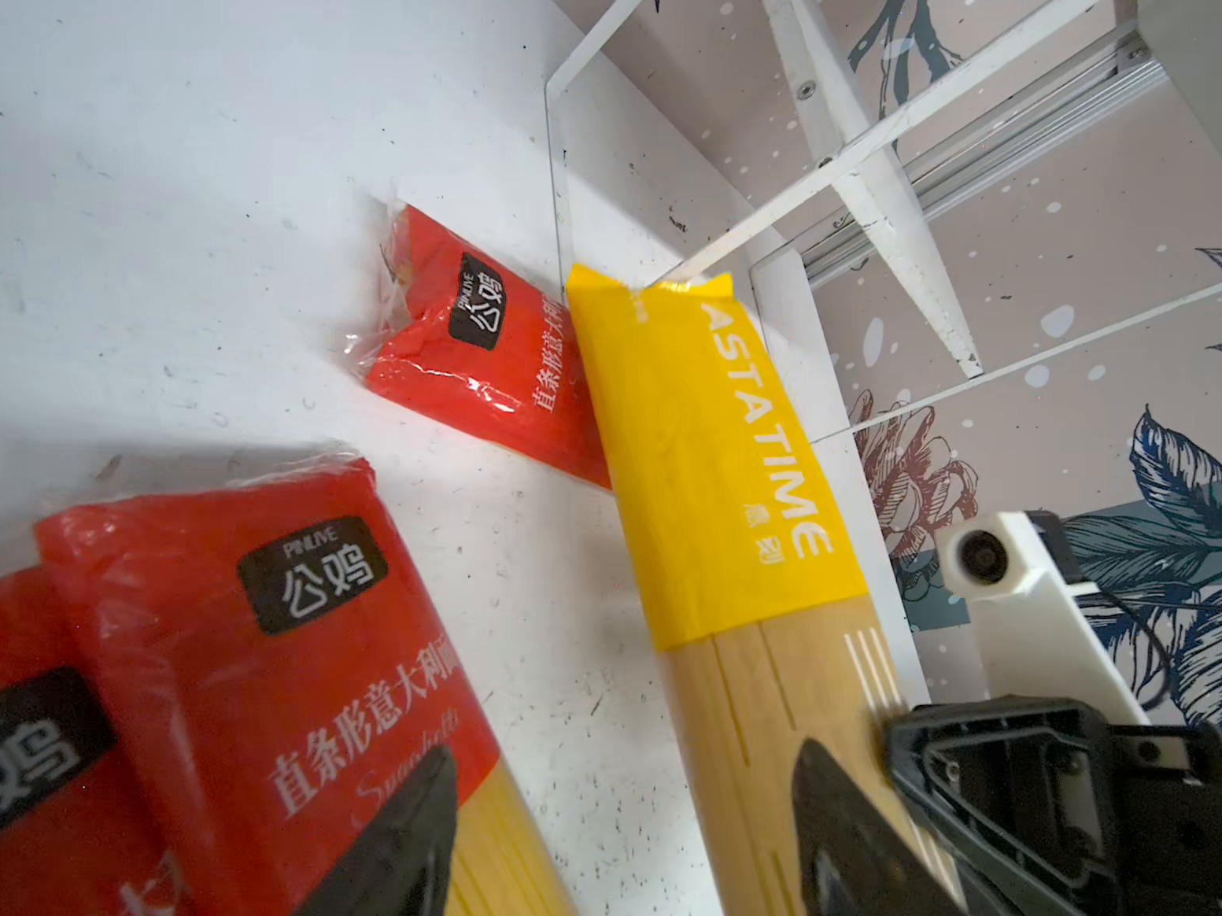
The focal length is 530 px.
1. Let's figure out how wide the top yellow pack near (x=738, y=542) is. Round it. Write numbers in words.
Eight centimetres
2. wondering how long the top yellow pack near (x=738, y=542) is
Round it. Write numbers in words.
Fifteen centimetres
3. The red spaghetti pack near (x=481, y=365) and the top yellow pack near (x=738, y=542): distance? Round it. Write numbers in words.
Twelve centimetres
